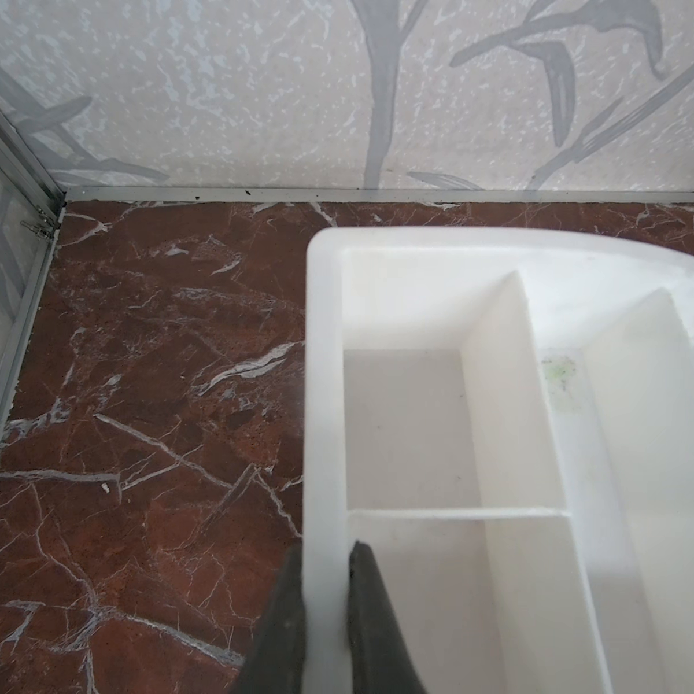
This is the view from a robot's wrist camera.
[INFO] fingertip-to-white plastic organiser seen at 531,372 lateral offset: right by 6.9cm
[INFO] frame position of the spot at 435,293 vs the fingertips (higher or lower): higher
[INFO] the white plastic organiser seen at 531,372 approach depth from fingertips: 5.4cm
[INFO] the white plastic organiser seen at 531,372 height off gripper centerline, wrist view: up by 1.9cm
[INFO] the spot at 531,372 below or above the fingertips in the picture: above
